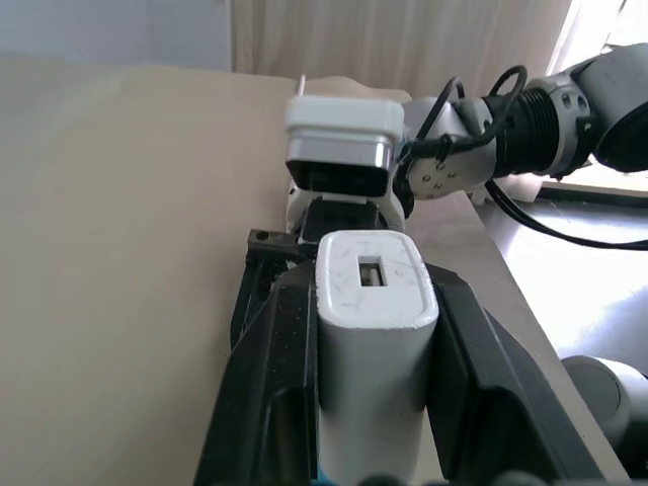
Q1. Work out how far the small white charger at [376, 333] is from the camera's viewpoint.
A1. Approx. 6.7 centimeters

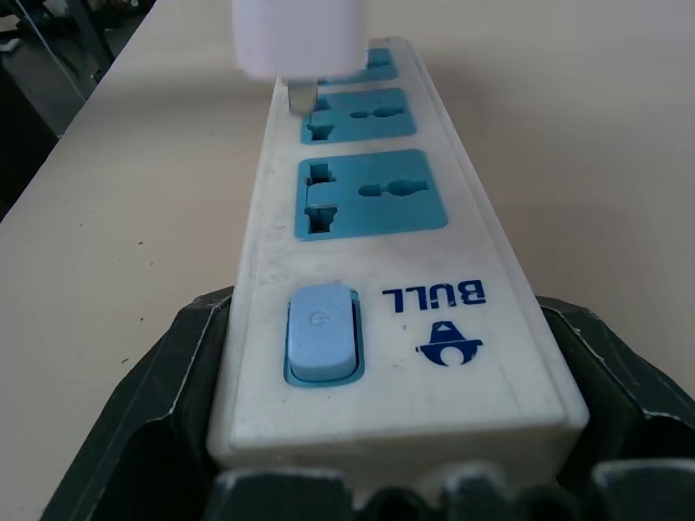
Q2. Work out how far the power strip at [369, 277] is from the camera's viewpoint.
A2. Approx. 7.8 centimeters

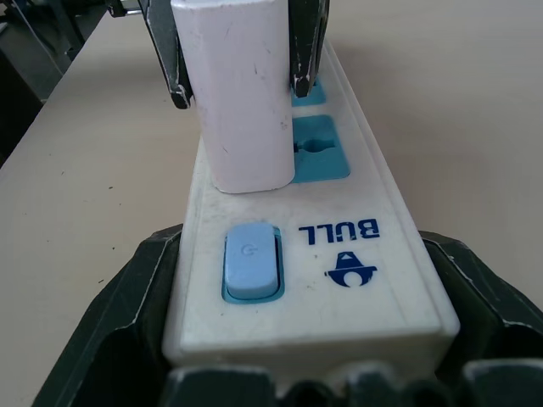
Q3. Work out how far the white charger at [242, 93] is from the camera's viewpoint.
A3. Approx. 7.3 centimeters

